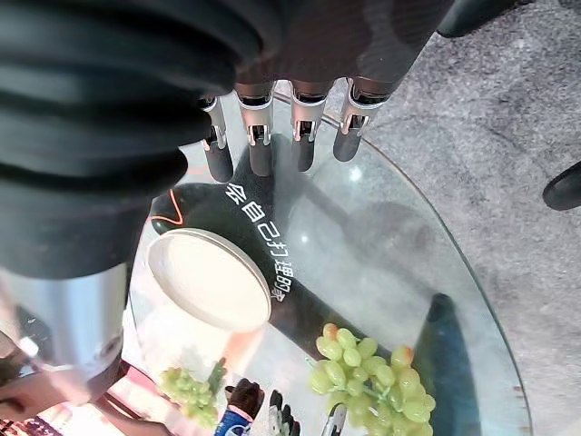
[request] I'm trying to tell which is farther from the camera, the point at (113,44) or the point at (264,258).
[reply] The point at (264,258).
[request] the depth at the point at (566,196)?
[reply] 51.6 cm.
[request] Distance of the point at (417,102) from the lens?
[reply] 54.7 cm.
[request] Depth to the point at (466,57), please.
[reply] 48.6 cm.
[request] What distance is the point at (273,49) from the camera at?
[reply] 6.6 cm.
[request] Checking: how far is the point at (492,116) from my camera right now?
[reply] 51.5 cm.
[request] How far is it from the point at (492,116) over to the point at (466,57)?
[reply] 11.3 cm.
